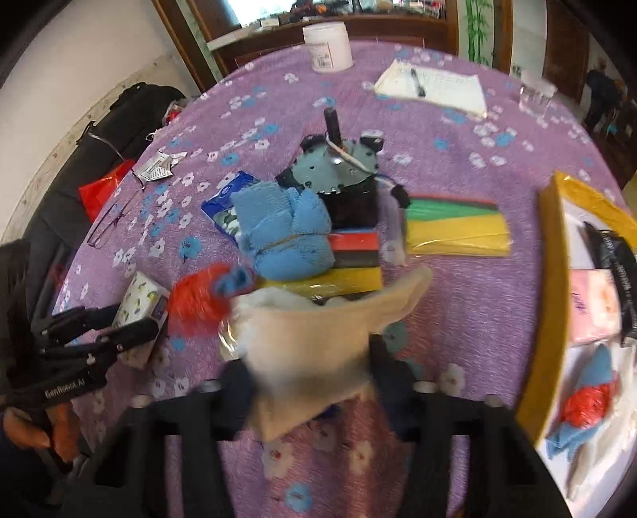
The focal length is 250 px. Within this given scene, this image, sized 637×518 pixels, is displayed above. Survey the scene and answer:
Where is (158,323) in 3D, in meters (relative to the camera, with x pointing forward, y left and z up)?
(0.170, 0.129, -0.040)

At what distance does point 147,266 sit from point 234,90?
439 millimetres

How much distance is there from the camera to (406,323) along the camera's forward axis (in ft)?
0.470

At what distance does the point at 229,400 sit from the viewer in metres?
0.074

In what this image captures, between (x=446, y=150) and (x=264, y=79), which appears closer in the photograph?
(x=446, y=150)

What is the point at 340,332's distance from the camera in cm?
10.5

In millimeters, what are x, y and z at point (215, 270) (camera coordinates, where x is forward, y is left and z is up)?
(142, 61, 3)

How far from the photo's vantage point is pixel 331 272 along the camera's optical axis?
14.9 cm

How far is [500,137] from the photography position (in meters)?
0.201

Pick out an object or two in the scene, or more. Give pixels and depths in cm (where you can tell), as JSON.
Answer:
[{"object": "red bag", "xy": [195, 303], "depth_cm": 13.5}, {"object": "white cloth pouch", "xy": [319, 343], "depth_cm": 10.2}, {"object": "yellow-rimmed tray", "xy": [553, 303]}]

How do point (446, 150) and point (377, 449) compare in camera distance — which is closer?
point (377, 449)

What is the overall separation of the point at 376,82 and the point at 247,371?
0.430 meters

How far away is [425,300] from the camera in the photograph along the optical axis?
14.7 centimetres

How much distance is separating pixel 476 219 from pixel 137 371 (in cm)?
30.5

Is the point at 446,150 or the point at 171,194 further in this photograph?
the point at 171,194

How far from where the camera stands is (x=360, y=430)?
12.0 cm

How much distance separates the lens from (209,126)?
1.127 ft

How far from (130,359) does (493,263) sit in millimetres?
292
